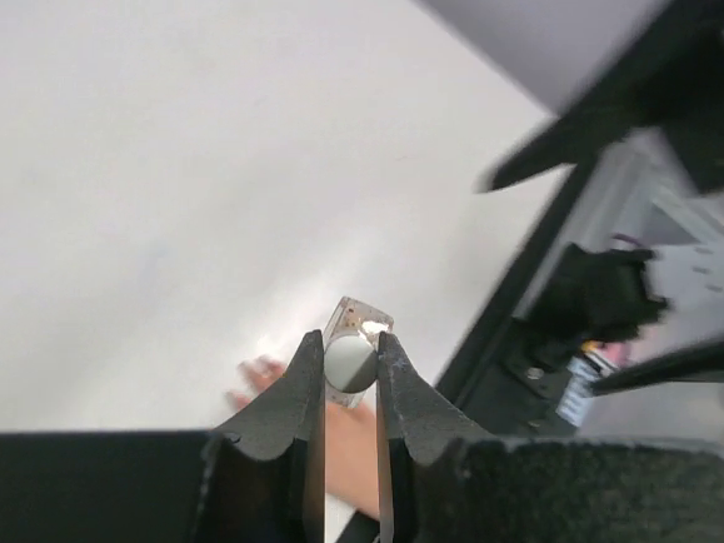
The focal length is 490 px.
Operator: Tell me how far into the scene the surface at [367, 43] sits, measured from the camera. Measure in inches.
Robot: Close to 24.9 inches.
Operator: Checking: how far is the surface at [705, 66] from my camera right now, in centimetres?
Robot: Roughly 16.5 centimetres.
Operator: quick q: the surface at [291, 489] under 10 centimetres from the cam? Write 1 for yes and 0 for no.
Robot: 1
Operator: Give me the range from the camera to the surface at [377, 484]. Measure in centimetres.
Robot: The depth is 43.0 centimetres.
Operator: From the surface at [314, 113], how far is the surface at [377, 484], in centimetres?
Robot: About 40.7 centimetres.
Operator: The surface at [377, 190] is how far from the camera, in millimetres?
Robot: The surface at [377, 190] sits about 568 millimetres away.
